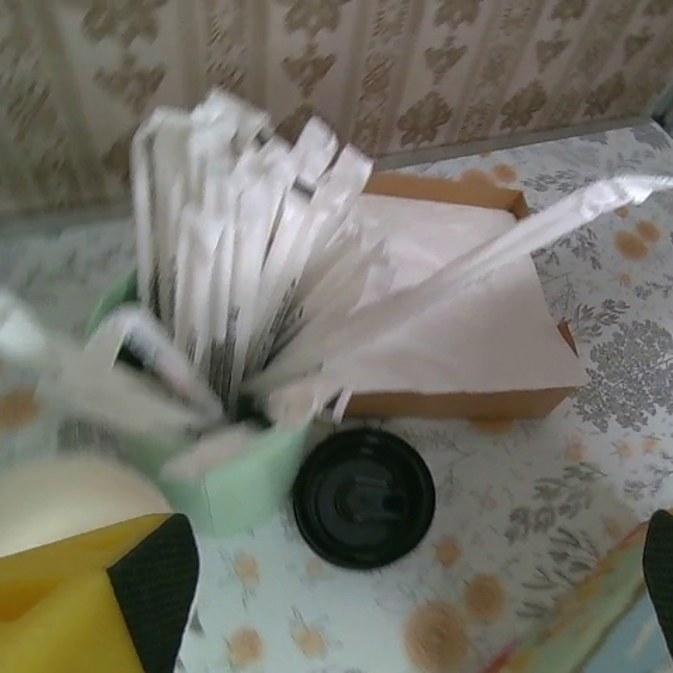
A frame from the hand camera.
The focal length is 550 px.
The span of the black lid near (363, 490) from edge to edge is nine centimetres.
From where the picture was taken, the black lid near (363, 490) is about thirty-six centimetres away.
